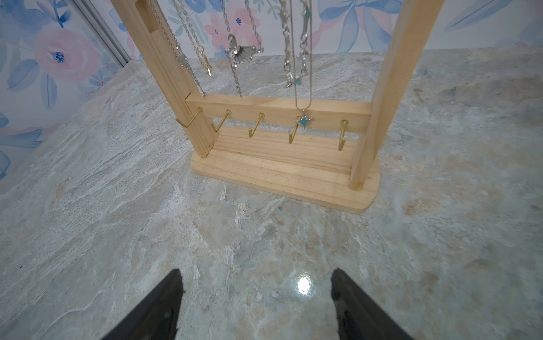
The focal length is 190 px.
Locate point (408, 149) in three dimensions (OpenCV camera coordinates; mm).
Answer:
(186, -24, 236)

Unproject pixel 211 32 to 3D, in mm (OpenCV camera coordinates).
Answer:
(-116, -312, 463)

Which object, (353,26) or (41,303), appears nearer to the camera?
(41,303)

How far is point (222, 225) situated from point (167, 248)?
0.073 metres

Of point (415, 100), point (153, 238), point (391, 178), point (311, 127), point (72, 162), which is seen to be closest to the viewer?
point (311, 127)

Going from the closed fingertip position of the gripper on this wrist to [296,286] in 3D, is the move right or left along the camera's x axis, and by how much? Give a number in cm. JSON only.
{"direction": "right", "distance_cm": 3.6}

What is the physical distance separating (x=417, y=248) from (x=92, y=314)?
1.149 feet

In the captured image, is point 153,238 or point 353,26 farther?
point 353,26

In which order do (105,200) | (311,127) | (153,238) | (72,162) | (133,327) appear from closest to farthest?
(133,327) < (311,127) < (153,238) < (105,200) < (72,162)

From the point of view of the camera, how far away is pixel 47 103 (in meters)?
0.502

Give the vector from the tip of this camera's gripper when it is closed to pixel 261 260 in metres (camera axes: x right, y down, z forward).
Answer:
(0.002, 0.040, 0.111)

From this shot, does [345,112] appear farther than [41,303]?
No

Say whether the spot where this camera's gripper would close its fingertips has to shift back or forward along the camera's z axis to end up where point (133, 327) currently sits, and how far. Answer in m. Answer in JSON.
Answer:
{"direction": "back", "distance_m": 0.034}

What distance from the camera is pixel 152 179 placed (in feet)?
1.009

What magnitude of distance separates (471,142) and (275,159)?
0.759 ft

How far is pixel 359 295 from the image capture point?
7.3cm

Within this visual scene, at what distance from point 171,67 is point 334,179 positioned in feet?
0.705

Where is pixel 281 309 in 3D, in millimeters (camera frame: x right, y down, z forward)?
(21, 122, 179)

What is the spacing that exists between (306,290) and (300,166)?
0.128 m

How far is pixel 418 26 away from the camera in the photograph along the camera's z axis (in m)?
0.099

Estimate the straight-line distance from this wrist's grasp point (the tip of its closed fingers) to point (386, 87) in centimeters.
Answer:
13.6

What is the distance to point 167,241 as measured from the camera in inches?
9.54

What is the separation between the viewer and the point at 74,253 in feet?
0.868

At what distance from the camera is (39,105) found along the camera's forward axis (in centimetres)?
49.0

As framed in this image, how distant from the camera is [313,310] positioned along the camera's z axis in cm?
17.3

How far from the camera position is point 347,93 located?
315mm

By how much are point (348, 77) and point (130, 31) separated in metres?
0.320
